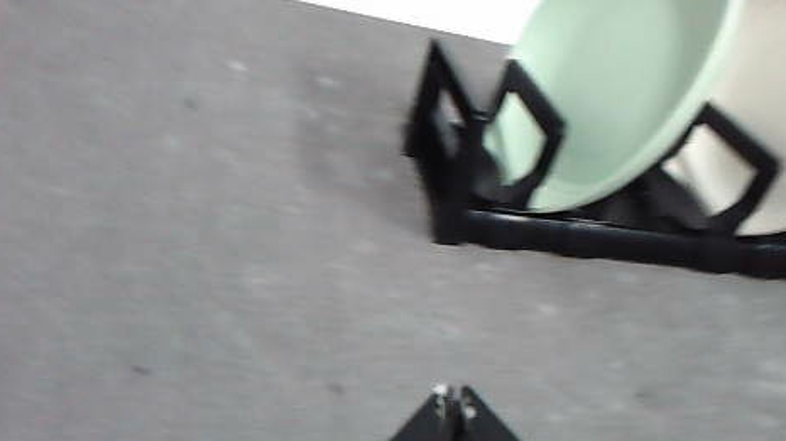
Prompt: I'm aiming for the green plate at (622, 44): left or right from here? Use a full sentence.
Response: To grasp the green plate at (622, 44), the jaws have to slide right.

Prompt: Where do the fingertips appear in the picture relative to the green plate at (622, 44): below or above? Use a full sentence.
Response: In the picture, the fingertips are below the green plate at (622, 44).

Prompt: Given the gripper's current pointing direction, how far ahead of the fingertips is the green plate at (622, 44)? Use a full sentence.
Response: The axial distance from the jaws to the green plate at (622, 44) is 375mm.

